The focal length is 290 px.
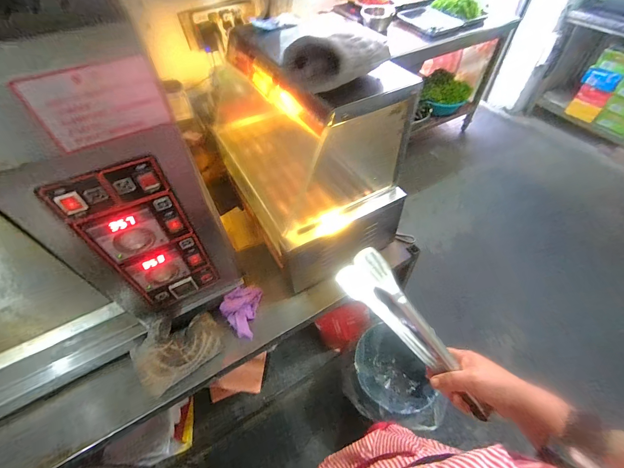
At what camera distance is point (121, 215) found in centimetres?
46.6

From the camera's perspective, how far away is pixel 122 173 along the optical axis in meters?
0.423

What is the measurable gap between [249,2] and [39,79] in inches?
41.13

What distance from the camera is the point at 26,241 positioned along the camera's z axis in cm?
43.2

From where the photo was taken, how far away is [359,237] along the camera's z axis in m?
0.777

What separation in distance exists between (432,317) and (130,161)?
5.446 ft

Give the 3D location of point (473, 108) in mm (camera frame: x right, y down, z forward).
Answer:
(1322, -1030, 2347)

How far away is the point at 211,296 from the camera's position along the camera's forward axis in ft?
2.425

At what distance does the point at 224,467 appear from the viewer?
1082 millimetres

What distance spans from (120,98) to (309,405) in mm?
1268

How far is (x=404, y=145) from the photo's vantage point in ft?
2.141

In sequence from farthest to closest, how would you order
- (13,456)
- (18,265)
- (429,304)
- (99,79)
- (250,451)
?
(429,304), (250,451), (13,456), (18,265), (99,79)

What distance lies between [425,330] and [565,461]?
0.181 m

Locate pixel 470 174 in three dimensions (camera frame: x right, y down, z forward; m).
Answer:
(1.184, -0.440, 2.141)

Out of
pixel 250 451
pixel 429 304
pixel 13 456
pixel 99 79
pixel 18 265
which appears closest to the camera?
pixel 99 79

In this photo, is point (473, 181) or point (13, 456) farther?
point (473, 181)

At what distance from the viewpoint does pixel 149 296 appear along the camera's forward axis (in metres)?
0.633

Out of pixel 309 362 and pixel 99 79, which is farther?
pixel 309 362

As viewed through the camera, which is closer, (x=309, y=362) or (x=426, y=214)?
(x=309, y=362)

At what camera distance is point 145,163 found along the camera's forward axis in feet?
1.399

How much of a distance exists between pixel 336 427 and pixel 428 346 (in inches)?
40.22

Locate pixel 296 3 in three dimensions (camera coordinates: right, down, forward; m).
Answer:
(-0.059, -0.914, 1.142)

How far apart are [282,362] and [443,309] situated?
963 millimetres
